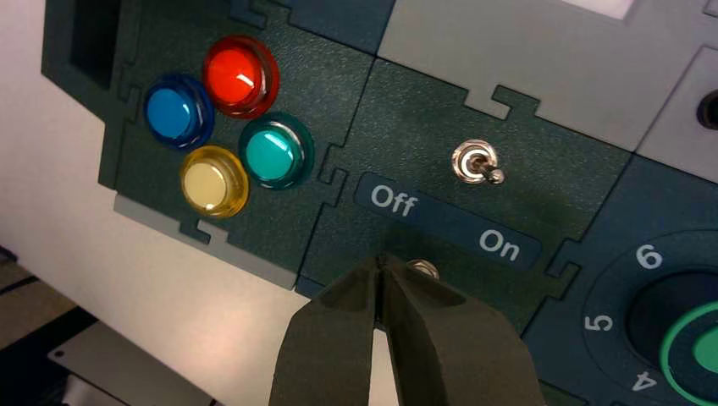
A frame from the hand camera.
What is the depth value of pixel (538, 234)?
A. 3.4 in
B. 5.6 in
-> B
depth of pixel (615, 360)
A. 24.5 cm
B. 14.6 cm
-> B
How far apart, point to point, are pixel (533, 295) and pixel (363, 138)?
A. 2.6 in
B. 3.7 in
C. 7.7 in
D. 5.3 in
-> B
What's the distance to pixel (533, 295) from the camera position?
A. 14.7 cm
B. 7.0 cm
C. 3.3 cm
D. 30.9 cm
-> A
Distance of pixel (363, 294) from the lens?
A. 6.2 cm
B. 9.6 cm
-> B
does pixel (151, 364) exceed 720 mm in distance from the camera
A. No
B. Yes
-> A
